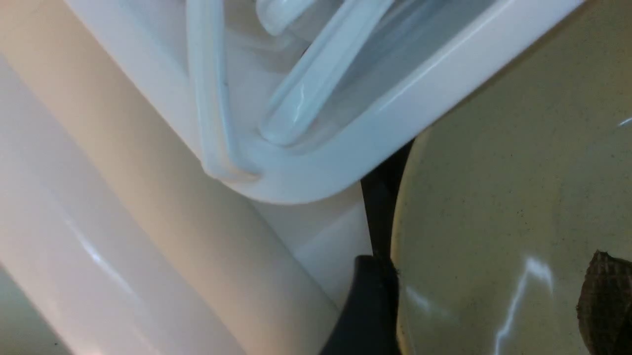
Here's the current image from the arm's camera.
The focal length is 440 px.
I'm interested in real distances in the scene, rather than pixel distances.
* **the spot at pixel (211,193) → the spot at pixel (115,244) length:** 6.0 cm
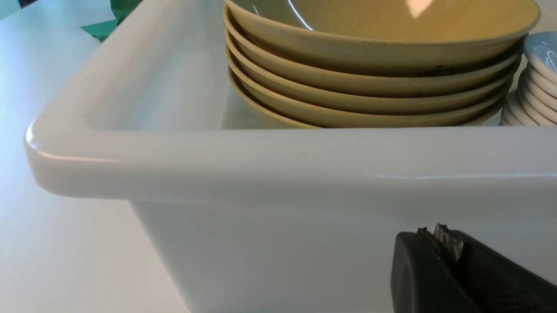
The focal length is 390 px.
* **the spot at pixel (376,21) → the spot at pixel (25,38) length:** 56.6 cm
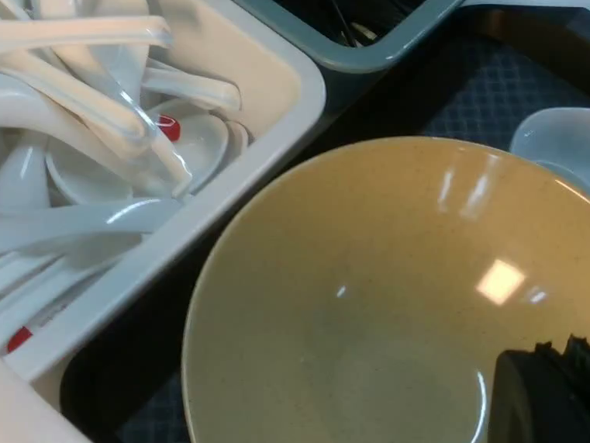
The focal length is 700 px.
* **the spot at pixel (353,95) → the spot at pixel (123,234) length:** 18.7 cm
